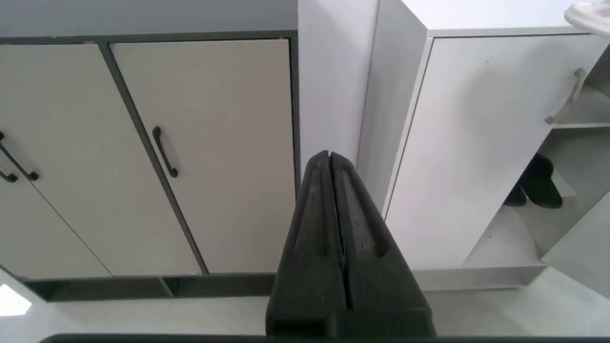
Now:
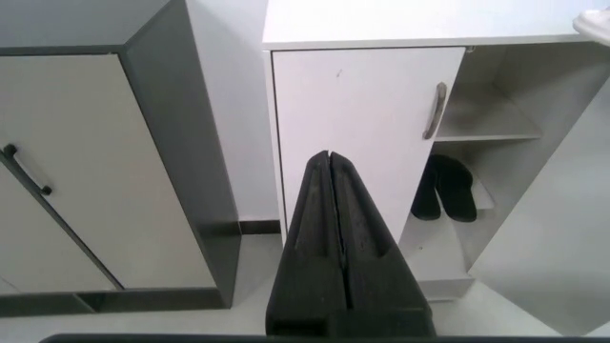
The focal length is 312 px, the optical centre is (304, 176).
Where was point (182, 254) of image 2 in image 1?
[277, 238]
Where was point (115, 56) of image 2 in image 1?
[286, 41]
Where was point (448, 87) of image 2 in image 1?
[585, 73]
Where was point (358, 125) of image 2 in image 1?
[489, 110]
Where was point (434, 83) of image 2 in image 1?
[572, 69]
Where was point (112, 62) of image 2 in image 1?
[282, 46]
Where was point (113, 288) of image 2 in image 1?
[200, 272]
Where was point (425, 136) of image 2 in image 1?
[548, 122]
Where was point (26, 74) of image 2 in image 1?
[197, 58]
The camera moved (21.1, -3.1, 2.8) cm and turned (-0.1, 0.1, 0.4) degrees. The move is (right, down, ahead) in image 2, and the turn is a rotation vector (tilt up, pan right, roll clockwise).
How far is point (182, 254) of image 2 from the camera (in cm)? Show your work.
Match in image 1: (277, 238)
Lens distortion: small
Corrected for the turn = (277, 238) rotated by (0.1, -0.1, -0.4) degrees = (277, 238)
Disparity in x = 277 - 182 = 95 px
Pixels from centre = 277 - 304 = -27 px
Depth = (focal length · move right - pixels from centre · move ahead) / disparity = (312 · 21.1 - (-27) · 2.8) / 95 = (6583.2 - (-75.6)) / 95 = 6658.8 / 95 = 70.1 cm
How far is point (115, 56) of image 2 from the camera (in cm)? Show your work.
Match in image 1: (286, 41)
Lens distortion: small
Corrected for the turn = (286, 41) rotated by (0.1, -0.1, -0.4) degrees = (284, 40)
Disparity in x = 284 - 115 = 169 px
Pixels from centre = 284 - 304 = -20 px
Depth = (focal length · move right - pixels from centre · move ahead) / disparity = (312 · 21.1 - (-20) · 2.8) / 169 = (6583.2 - (-56)) / 169 = 6639.2 / 169 = 39.3 cm
